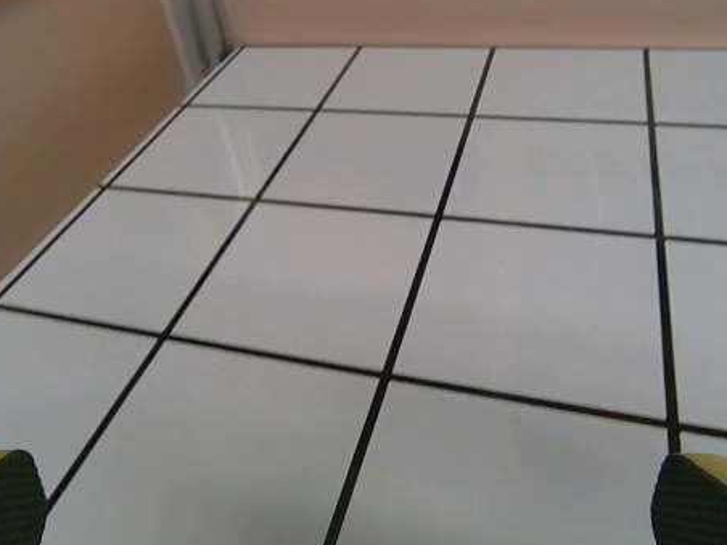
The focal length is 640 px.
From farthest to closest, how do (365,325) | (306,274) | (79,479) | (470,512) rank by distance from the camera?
(306,274) → (365,325) → (79,479) → (470,512)

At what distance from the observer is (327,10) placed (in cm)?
49.8

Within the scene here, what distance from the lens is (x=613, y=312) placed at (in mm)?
258

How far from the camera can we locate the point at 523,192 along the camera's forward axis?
0.32 metres

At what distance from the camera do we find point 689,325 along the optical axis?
0.815 ft

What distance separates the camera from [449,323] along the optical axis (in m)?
0.26

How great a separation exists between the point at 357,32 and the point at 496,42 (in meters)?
0.11

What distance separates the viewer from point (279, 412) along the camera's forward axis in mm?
239

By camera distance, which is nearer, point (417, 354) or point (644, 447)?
point (644, 447)

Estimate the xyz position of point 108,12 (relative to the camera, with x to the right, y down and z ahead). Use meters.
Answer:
(-0.177, -0.181, 0.427)

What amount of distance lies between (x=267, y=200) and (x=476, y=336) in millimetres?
145

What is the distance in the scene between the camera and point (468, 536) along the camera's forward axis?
7.77 inches

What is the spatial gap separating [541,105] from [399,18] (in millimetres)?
159

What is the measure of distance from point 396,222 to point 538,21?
0.772 feet

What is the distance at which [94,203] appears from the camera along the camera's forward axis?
35.9cm

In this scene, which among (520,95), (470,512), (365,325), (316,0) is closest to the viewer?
(470,512)

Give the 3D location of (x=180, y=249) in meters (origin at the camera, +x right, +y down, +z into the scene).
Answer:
(-0.092, -0.011, 0.318)

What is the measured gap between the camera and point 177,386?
0.25 m

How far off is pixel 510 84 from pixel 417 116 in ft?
0.22

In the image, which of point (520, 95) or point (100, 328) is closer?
point (100, 328)

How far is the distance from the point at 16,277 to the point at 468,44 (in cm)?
35.0

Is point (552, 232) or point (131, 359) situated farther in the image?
point (552, 232)

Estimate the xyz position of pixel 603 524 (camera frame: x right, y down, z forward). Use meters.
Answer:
(0.072, 0.076, 0.196)
